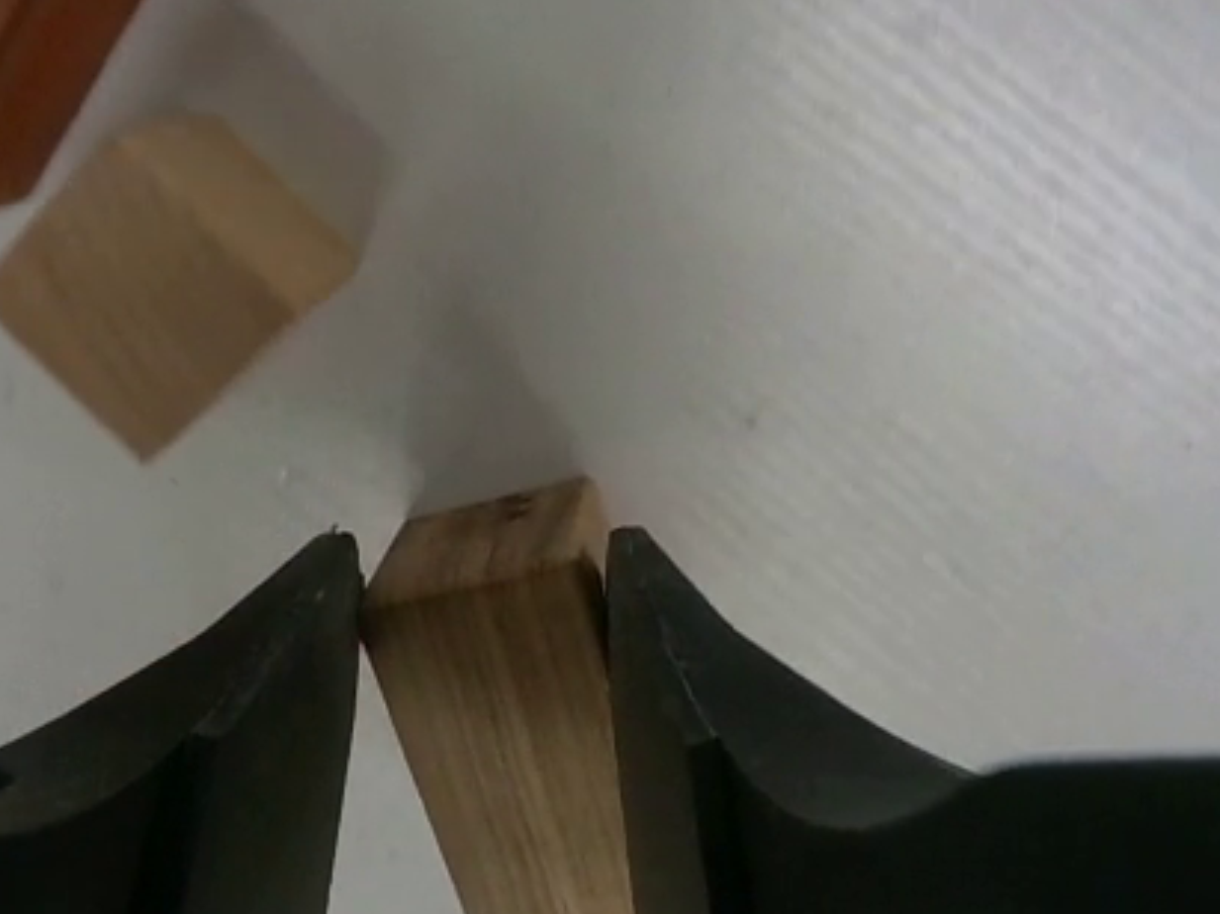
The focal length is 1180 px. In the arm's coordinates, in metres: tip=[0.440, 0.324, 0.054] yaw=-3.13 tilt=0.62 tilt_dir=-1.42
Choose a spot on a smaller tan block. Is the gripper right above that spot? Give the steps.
Smaller tan block: pixel (176, 277)
Spot straight below the gripper: (484, 555)
Offset right in the picture ≈ -0.034 m
Offset up in the picture ≈ 0.037 m
Picture right, in the arm's axes = (cos(yaw), sin(yaw)) = (cos(-3.13), sin(-3.13)) = (-1.000, -0.012)
Picture up, in the arm's axes = (-sin(yaw), cos(yaw)) = (0.012, -1.000)
Move = offset right * picture right + offset up * picture up = -0.034 * (-1.000, -0.012) + 0.037 * (0.012, -1.000) = (0.034, -0.037) m
Goal = tip + move = (0.440, 0.324) + (0.034, -0.037) = (0.474, 0.287) m
Length of the move = sqrt(0.034^2 + (-0.037)^2) = 0.050 m
Lined up (within 0.02 m)? 0.050 >= 0.02, so no
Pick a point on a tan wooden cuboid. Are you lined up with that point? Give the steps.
Tan wooden cuboid: pixel (506, 722)
Spot straight below the gripper: (484, 555)
Offset right in the picture ≈ 0.004 m
Offset up in the picture ≈ -0.019 m
Picture right, in the arm's axes = (cos(yaw), sin(yaw)) = (cos(-3.13), sin(-3.13)) = (-1.000, -0.012)
Picture up, in the arm's axes = (-sin(yaw), cos(yaw)) = (0.012, -1.000)
Move = offset right * picture right + offset up * picture up = 0.004 * (-1.000, -0.012) + (-0.019) * (0.012, -1.000) = (-0.004, 0.019) m
Goal = tip + move = (0.440, 0.324) + (-0.004, 0.019) = (0.436, 0.343) m
Length of the move = sqrt((-0.004)^2 + 0.019^2) = 0.019 m
Lined up (within 0.02 m)? 0.019 < 0.02, so yes
